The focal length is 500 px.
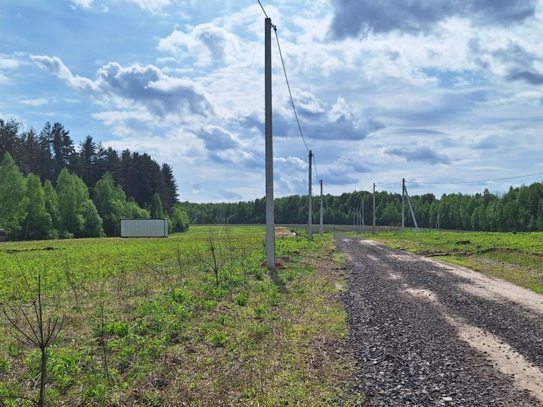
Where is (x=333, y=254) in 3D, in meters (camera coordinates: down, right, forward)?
(3.36, 4.08, 32.82)

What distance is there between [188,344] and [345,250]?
30367 millimetres

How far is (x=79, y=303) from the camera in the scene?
12.2 meters

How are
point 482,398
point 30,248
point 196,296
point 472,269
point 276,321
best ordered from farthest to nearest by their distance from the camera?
point 30,248, point 472,269, point 196,296, point 276,321, point 482,398

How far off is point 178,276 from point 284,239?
1247 inches

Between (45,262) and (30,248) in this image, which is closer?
(45,262)

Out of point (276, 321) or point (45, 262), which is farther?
point (45, 262)

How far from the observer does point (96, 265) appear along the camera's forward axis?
77.6 feet

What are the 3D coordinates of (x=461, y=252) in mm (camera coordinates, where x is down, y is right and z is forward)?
(3225, 12330, 32137)

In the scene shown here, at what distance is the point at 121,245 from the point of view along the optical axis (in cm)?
4718

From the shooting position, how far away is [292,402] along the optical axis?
5.67m

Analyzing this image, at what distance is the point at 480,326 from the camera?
993cm

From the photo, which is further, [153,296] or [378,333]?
[153,296]

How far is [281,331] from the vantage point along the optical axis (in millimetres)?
9422

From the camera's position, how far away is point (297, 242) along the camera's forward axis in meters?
43.0

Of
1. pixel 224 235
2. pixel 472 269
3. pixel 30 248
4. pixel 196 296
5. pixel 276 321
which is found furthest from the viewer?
pixel 224 235

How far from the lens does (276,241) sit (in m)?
44.1

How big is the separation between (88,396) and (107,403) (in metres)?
0.25

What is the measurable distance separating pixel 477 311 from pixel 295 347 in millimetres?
5509

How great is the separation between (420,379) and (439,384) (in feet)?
0.90

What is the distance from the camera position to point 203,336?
346 inches

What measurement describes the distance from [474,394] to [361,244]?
141ft

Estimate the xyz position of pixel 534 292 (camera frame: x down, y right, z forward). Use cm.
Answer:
(272, 803, 1504)
